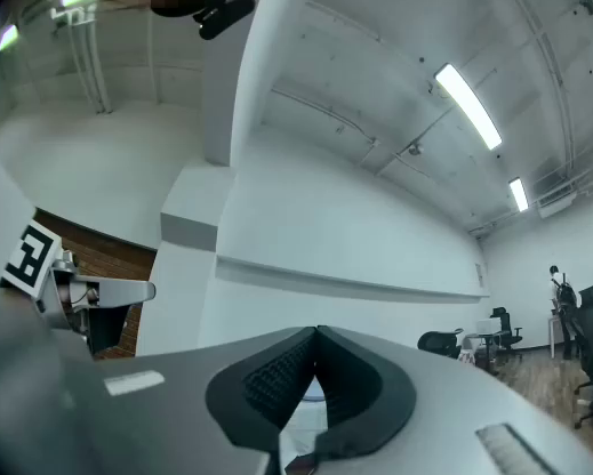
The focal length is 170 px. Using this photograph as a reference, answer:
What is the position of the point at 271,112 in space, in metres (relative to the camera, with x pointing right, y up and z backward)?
(-0.318, 1.430, -1.740)

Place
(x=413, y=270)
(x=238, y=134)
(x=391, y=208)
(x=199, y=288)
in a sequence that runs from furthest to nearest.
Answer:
(x=391, y=208) → (x=413, y=270) → (x=238, y=134) → (x=199, y=288)

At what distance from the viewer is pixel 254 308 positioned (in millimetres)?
1277

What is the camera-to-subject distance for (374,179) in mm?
2211

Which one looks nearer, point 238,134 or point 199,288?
point 199,288

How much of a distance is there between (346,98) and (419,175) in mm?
1537

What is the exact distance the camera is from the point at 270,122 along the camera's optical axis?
1.861 meters

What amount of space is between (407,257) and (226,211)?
2.032 meters

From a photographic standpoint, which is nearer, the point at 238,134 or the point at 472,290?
the point at 238,134

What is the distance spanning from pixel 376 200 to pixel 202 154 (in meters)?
1.963

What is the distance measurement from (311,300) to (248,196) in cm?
105.0

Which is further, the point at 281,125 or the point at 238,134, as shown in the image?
the point at 281,125

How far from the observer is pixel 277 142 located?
183.1 centimetres

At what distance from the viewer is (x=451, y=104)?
1228 millimetres

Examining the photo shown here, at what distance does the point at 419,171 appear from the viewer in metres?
1.953

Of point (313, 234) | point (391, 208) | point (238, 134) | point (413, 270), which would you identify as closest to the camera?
point (238, 134)

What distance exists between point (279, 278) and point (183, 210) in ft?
2.908

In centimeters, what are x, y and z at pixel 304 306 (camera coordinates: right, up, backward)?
(6.1, -59.3, -141.1)

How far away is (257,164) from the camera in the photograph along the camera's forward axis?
161.6cm

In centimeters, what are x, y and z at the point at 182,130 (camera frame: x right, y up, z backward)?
(-127.1, 115.5, -156.5)

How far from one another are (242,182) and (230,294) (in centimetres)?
94.7

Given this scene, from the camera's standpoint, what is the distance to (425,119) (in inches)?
60.23

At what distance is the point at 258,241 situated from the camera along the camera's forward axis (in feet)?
4.371
